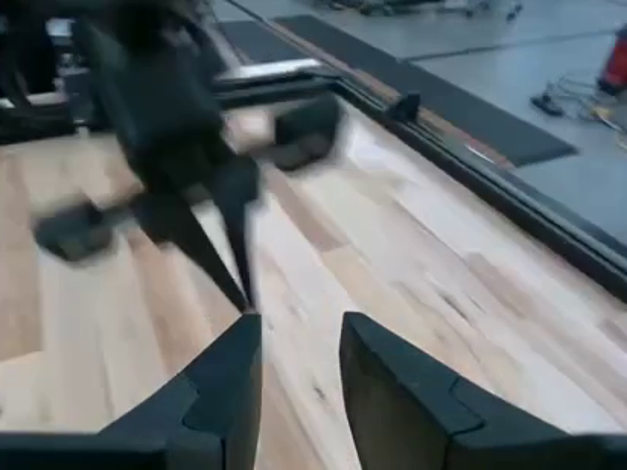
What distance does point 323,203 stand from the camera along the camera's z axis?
590 mm

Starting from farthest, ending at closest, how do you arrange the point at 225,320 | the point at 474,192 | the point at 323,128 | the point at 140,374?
the point at 474,192 → the point at 225,320 → the point at 140,374 → the point at 323,128

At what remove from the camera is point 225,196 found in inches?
10.74

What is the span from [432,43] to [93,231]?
4.460m

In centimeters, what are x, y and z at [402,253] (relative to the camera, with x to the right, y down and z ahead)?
(9.0, 1.9, 52.3)

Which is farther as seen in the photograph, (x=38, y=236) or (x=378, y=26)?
(x=378, y=26)

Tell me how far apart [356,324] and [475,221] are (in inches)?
20.10

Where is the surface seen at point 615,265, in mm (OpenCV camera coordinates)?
(283, 29, 501)

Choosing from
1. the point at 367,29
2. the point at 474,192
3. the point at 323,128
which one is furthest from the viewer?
the point at 367,29

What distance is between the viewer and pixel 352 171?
2.154 feet

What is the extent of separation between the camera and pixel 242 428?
7.2cm

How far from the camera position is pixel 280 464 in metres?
0.325

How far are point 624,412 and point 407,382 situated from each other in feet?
1.293

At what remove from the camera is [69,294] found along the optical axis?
1.426ft

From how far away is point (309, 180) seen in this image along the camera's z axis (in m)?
0.632

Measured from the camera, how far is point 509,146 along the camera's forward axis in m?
2.793

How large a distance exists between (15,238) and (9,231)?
0.056ft

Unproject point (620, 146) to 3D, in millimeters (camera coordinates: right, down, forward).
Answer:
(1633, -471, 2869)

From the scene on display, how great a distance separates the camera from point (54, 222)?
25.4 cm

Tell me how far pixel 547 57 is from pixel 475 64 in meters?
0.655

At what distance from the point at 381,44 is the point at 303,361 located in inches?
165.12

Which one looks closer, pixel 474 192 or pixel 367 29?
pixel 474 192

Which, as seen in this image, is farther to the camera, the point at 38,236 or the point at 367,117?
the point at 367,117
